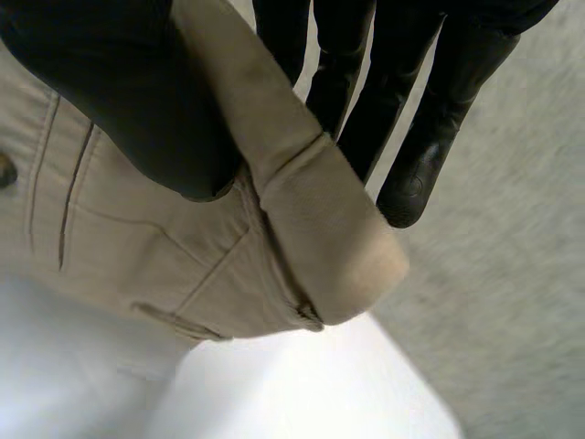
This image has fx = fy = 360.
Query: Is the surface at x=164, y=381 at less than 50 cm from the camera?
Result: Yes.
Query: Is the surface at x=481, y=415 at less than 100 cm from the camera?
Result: Yes.
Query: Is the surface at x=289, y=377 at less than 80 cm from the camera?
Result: Yes.
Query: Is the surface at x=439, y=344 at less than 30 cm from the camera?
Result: No.
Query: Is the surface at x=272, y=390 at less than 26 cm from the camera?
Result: No.
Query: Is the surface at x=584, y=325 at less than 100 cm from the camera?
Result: Yes.
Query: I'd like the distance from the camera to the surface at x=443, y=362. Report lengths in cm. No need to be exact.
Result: 70 cm.
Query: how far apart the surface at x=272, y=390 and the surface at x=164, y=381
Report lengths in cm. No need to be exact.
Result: 14 cm.
